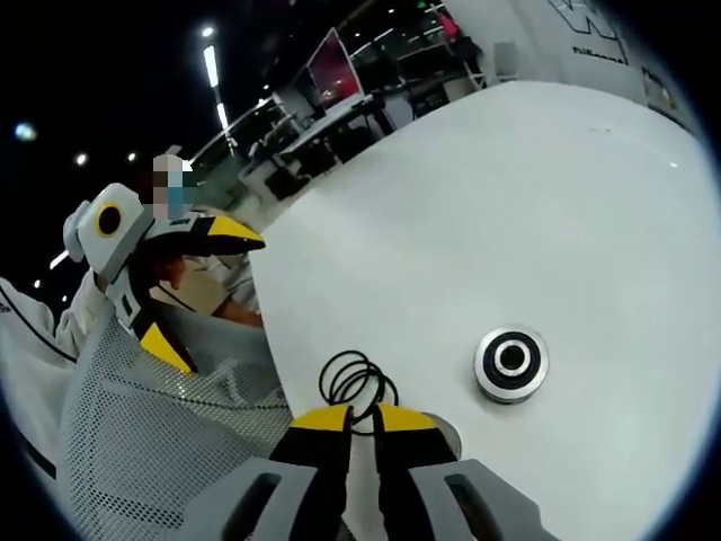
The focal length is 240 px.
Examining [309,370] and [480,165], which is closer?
[309,370]

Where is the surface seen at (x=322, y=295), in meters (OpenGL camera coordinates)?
(-0.040, -0.009, -0.233)

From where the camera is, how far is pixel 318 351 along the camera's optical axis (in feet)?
0.627

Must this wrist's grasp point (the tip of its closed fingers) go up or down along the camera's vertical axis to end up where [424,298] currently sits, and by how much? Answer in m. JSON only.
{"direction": "up", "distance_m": 0.053}

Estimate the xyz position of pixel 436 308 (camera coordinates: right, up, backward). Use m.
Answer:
(0.052, -0.015, -0.163)

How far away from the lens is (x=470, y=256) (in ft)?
0.574

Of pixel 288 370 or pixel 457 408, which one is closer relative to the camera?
pixel 457 408

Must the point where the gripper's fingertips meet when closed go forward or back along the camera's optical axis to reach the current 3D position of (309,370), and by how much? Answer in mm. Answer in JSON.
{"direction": "forward", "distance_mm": 57}

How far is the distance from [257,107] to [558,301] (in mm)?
4557

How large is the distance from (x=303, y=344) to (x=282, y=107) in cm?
438.4

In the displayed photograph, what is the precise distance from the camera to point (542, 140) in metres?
0.222

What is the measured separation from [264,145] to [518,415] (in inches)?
159.64

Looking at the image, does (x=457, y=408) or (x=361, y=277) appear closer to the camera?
(x=457, y=408)

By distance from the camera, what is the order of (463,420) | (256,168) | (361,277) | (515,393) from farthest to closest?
1. (256,168)
2. (361,277)
3. (463,420)
4. (515,393)

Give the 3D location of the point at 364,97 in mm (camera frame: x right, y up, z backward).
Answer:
(3, 476, -460)

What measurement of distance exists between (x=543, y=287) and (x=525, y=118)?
0.400 metres

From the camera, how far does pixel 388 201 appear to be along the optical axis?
0.290 m

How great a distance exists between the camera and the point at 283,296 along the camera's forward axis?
27.0cm

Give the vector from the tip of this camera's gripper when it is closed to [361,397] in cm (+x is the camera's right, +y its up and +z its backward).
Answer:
(-0.6, -1.2, -2.2)

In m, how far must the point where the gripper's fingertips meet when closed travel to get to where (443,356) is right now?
0.051

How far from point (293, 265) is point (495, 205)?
0.250 m

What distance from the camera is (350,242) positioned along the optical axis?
0.268 meters

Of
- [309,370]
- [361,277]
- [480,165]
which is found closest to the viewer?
[309,370]

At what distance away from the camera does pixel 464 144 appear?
0.303 meters

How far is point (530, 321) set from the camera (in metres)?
0.120

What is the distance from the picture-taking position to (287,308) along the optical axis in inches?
9.85

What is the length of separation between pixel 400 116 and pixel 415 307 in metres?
2.106
